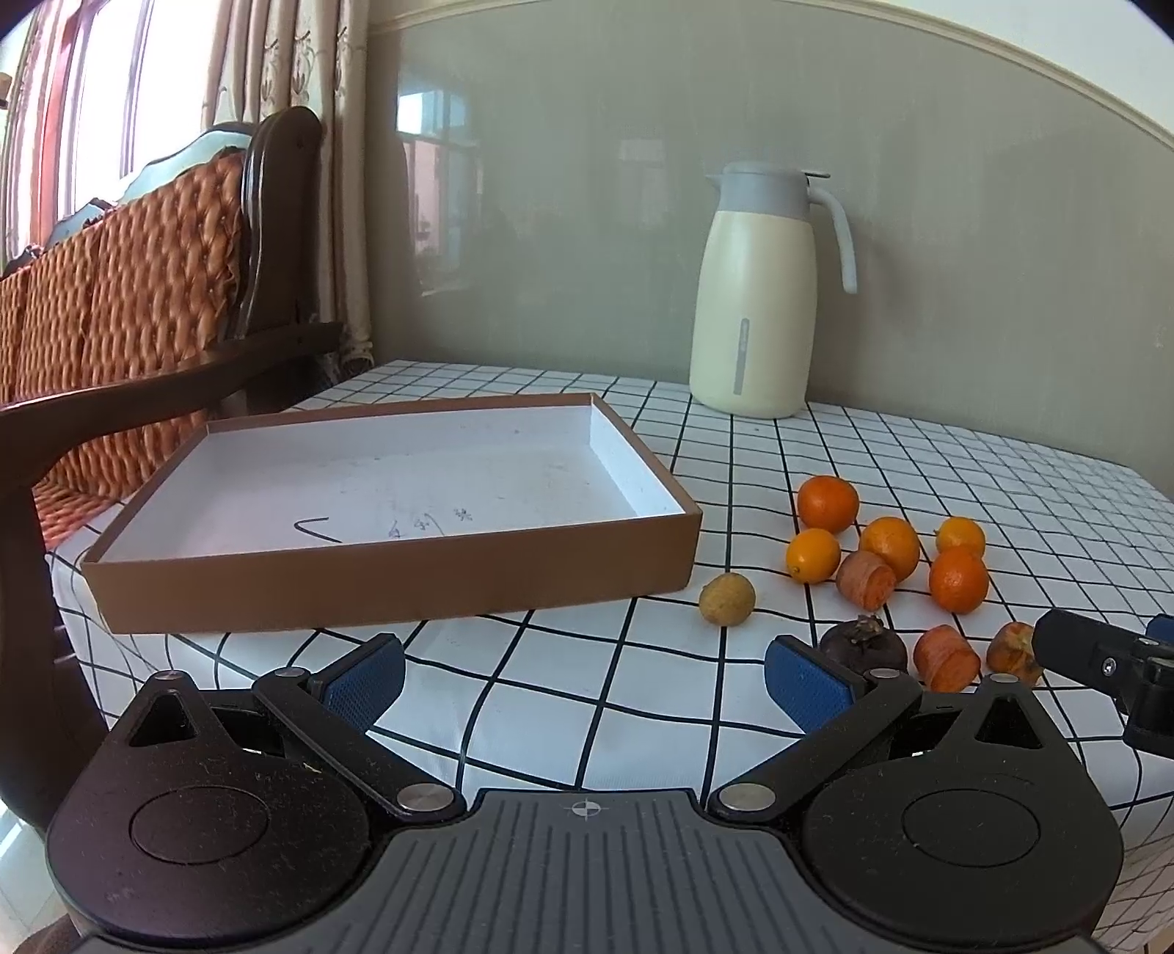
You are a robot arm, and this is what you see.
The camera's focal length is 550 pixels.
Towing the small yellow-brown fruit at pixel (x=727, y=597) and the cream thermos jug away from the lens together, is the cream thermos jug the trailing one? Return JSON. Answer: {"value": "no"}
To slide the dark fruit at pixel (x=862, y=643) away from the centre of the photo, which side of it should I push, right or left? Return JSON. Answer: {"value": "left"}
